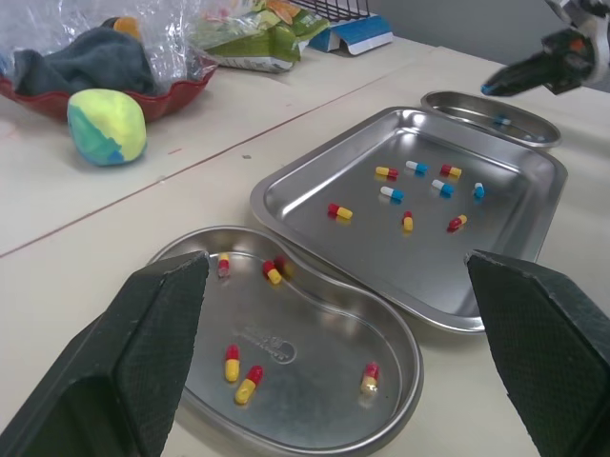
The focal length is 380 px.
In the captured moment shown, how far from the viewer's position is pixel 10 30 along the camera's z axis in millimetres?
369

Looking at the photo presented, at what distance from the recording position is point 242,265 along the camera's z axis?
0.269 meters

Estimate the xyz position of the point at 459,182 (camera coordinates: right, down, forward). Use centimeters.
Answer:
(16.1, -5.0, 39.2)

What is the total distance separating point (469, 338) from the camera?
234 mm

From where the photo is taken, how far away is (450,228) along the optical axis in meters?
0.328

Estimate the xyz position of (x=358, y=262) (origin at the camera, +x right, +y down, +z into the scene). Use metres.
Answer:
(0.040, 0.025, 0.285)

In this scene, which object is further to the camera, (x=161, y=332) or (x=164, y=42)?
(x=164, y=42)

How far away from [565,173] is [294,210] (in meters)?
0.276

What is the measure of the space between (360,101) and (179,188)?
1.014 ft

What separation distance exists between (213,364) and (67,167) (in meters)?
0.252

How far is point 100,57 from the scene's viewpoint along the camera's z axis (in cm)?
37.4

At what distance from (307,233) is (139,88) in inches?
9.97

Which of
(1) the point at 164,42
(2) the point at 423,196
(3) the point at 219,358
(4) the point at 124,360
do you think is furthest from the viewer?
(1) the point at 164,42

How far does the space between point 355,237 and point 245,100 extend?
28.6 centimetres

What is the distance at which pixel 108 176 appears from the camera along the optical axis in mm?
334

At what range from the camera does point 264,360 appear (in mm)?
216

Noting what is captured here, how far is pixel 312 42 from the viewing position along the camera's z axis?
699mm

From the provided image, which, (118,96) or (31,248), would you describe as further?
(118,96)

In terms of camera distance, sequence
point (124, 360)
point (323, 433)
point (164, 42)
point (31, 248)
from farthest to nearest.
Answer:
point (164, 42) → point (31, 248) → point (323, 433) → point (124, 360)

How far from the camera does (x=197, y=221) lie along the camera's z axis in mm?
300

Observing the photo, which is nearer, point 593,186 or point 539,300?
point 539,300

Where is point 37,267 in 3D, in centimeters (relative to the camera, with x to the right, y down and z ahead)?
(-18.2, 2.5, 24.9)

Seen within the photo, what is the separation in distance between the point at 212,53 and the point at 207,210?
1.128 ft
